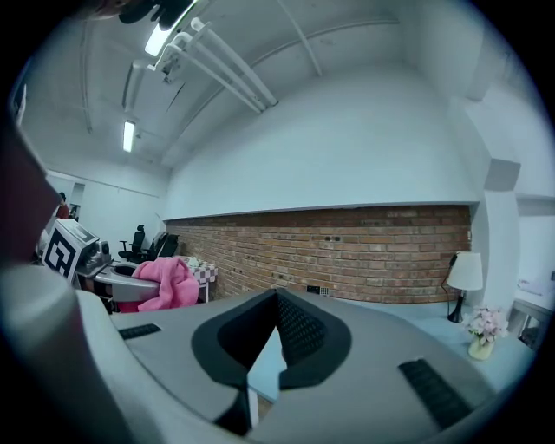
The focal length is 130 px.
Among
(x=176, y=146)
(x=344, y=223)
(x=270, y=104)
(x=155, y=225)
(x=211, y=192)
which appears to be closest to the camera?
(x=344, y=223)

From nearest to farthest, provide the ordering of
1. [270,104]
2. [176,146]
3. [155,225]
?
[270,104], [176,146], [155,225]

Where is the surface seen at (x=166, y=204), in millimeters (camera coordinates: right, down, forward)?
(-3244, -486, 3187)

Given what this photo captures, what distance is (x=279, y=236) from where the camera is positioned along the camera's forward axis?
1.152 metres

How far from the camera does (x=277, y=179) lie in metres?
1.081

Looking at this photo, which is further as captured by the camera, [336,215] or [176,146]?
[176,146]

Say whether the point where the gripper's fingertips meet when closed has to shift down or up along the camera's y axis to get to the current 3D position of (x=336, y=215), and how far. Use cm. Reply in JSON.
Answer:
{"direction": "up", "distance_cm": 9.1}

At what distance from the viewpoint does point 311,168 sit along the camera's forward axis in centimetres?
92.7

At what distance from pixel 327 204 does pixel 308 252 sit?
1.329 feet

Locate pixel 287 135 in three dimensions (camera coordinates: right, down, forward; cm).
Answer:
(10.0, -79.7, 109.9)

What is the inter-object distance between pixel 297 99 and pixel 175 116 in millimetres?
2319

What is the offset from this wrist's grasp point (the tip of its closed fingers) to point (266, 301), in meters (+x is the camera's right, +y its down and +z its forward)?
(-0.001, 0.007, -0.018)

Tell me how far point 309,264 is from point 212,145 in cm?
240.1

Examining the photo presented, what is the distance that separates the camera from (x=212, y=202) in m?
1.611

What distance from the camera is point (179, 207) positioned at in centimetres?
242.8

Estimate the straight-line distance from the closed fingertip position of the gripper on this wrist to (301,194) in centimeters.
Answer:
89.6

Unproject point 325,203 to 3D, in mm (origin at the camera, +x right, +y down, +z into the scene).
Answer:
(326, -116, 840)

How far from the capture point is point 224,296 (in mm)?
1443

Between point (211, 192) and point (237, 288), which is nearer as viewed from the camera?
point (237, 288)

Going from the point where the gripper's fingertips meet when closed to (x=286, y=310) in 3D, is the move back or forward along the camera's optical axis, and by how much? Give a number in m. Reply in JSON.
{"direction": "back", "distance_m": 0.019}

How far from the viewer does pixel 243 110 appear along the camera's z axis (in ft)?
5.413

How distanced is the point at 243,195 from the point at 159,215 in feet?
12.563

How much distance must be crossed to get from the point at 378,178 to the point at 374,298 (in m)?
0.788

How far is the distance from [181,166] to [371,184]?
3.993 metres

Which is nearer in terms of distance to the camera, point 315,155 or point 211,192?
point 315,155

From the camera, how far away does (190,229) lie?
220.8 cm

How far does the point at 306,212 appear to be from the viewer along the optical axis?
1.046 metres
